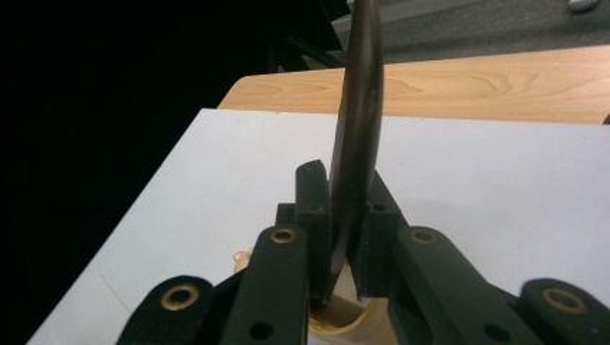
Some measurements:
What's the distance from my viewpoint to the spot at [527, 164]? Report lengths in mm. Just the number.
216
Could you check which is nearer to the camera, the spot at [61, 325] or the spot at [147, 111]?
spot at [61, 325]
The spot at [498, 224] and the spot at [527, 68]: how much farther off is the second one? Report lengths in mm. Just the number.
76
Compared with the spot at [75, 308], is the spot at [143, 141] closer to the camera? Answer yes or no.
No
Distance from the spot at [75, 308] to the spot at [147, 111]? Report lengths in mm. Just the number.
781
